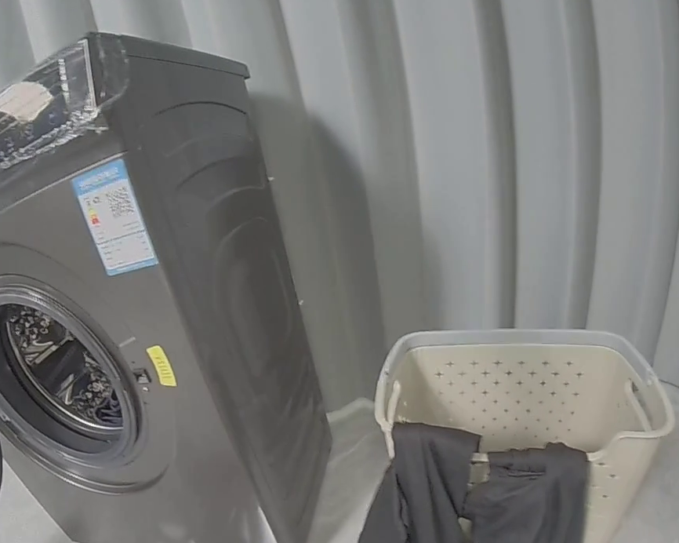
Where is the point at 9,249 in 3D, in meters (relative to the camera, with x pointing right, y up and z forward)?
(-0.409, 0.054, 0.431)

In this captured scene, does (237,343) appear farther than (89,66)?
Yes

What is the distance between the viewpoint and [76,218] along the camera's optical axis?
0.395 metres

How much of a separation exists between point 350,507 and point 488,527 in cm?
39.7

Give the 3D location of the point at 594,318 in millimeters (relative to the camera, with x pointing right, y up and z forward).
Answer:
(608, -80, 889)

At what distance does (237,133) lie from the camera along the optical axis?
0.634m

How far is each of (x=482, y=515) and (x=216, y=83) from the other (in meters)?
0.692

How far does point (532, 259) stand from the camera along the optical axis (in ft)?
2.895

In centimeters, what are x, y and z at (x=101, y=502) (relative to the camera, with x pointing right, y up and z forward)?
(-44.7, -40.3, 59.2)

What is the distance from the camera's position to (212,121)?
55.7 centimetres

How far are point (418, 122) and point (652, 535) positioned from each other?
928 millimetres

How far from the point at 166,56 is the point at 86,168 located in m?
0.178

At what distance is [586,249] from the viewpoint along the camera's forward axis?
32.89 inches

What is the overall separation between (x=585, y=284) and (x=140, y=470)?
974mm

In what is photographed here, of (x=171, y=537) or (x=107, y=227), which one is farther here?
(x=171, y=537)

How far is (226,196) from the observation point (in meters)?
0.567

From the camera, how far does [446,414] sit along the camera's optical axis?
71.7 cm

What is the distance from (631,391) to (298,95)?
810mm

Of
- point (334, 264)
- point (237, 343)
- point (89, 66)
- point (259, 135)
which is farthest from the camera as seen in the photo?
point (334, 264)

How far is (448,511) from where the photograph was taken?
17.25 inches

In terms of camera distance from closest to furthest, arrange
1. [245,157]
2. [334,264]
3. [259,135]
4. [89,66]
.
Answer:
[89,66], [245,157], [259,135], [334,264]

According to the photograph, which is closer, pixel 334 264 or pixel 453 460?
pixel 453 460

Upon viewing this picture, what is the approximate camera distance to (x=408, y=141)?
86.4cm
